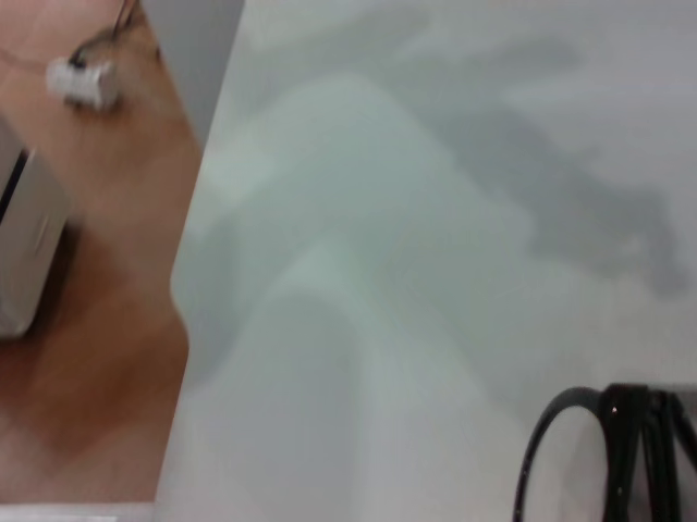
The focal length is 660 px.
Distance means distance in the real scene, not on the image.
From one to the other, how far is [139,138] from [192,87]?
84.2 cm

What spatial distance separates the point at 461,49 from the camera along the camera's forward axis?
55.5 centimetres

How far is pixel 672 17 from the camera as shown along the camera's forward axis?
0.570m

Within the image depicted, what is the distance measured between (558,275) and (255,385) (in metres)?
0.199

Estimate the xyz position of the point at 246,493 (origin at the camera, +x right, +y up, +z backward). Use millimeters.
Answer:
(-58, -122, -351)

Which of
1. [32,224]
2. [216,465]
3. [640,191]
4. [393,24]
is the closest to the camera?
[216,465]

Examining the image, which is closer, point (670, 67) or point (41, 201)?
point (670, 67)

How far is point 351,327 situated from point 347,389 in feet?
0.134

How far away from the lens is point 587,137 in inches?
19.08

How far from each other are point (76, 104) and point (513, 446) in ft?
5.369

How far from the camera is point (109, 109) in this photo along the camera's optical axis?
1.678 meters

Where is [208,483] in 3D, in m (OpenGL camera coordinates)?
(-0.079, -0.118, -0.355)

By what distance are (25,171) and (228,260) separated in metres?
1.032

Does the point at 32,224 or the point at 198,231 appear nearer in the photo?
the point at 198,231

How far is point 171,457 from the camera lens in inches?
14.41

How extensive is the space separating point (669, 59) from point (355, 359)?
1.191ft

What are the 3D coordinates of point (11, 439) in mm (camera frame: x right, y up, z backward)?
(-627, -322, -1210)

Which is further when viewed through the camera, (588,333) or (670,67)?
(670,67)

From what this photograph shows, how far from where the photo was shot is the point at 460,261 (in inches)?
16.85

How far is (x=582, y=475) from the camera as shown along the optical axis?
347 mm

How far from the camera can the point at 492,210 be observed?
17.74 inches

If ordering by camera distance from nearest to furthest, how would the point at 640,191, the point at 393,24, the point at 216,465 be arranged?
1. the point at 216,465
2. the point at 640,191
3. the point at 393,24

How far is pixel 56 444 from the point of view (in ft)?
3.941
